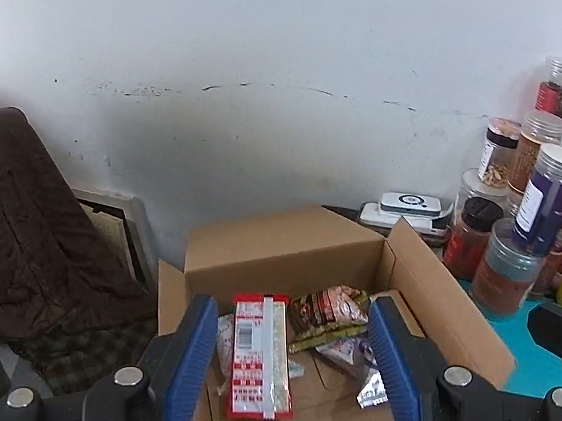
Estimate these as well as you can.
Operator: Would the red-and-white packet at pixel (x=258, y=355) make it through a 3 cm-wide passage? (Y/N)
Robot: N
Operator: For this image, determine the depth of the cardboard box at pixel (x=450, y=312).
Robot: Depth: 32.2 cm.
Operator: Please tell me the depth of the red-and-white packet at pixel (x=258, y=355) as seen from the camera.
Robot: 34.1 cm.
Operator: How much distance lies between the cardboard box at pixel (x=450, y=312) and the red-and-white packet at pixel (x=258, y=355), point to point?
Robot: Approximately 18.6 cm.
